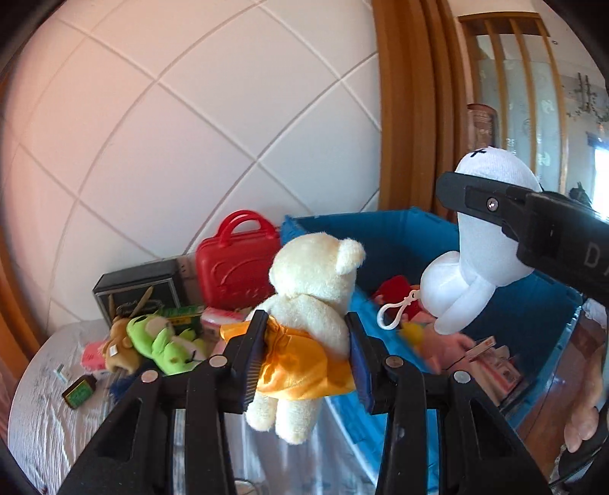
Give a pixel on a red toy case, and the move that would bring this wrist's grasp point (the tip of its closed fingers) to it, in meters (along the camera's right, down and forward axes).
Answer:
(236, 262), offset (-0.168, -0.022, 0.439)

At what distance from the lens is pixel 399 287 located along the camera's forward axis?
49.4cm

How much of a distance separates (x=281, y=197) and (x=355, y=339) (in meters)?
0.68

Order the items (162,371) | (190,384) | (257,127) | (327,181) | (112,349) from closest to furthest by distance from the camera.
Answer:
(190,384)
(112,349)
(162,371)
(257,127)
(327,181)

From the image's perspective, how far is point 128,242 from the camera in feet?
1.86

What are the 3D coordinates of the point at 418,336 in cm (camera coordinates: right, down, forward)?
(16.0, 11.0, 28.6)

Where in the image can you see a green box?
[78,392]

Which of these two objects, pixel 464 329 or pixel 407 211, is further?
pixel 407 211

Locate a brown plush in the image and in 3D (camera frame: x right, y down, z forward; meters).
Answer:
(120, 342), at (-0.421, 0.196, 0.390)

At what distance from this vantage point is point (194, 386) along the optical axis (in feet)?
0.20

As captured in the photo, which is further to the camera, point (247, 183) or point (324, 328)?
point (247, 183)

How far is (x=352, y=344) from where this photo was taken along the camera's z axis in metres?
0.10

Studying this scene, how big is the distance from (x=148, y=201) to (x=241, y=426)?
0.62 metres

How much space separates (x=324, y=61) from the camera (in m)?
0.58

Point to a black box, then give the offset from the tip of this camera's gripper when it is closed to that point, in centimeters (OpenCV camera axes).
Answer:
(140, 289), offset (-43.7, 5.0, 38.6)

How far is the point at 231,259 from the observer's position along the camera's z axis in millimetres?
563

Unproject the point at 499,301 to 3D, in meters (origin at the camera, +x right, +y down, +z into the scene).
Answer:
(0.419, 0.094, 0.365)

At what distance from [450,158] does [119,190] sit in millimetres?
1180

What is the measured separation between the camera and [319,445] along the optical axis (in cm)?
32.3

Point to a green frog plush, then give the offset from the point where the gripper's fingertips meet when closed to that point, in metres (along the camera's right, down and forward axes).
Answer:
(167, 342), offset (-0.281, 0.141, 0.273)

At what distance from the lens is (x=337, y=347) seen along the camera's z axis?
9.7 centimetres

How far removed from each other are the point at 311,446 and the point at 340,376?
0.37 metres

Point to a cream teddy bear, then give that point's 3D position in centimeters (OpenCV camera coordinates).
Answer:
(312, 282), at (0.4, 1.2, 11.1)
